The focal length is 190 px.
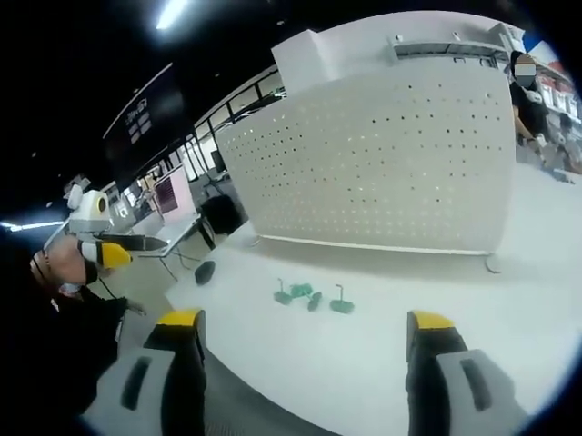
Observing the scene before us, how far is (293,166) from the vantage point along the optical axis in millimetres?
423

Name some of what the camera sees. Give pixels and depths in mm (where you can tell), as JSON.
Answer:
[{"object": "person", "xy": [527, 91]}, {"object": "white perforated mounting plate", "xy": [382, 163], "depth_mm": 318}, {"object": "white table", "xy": [473, 318]}]

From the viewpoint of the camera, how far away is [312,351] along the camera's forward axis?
0.862 feet

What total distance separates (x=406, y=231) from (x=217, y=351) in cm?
46.2

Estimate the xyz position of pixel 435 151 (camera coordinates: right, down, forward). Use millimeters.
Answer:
(220, -120, 251)

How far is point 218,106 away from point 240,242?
5047mm

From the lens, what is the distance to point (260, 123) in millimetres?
398

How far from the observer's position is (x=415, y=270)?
334 mm

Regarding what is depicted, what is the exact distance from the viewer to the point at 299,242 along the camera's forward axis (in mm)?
557

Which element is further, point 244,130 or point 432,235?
point 244,130

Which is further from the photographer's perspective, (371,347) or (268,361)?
(268,361)

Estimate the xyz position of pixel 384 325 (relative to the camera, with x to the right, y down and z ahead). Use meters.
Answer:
(0.131, 0.168, 0.262)

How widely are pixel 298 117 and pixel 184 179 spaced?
0.614 metres

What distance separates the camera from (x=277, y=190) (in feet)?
1.604

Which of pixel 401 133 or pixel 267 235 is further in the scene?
pixel 267 235

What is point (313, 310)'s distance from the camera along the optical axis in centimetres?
33.9

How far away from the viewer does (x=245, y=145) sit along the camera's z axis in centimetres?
45.7

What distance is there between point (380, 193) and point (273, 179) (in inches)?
10.38
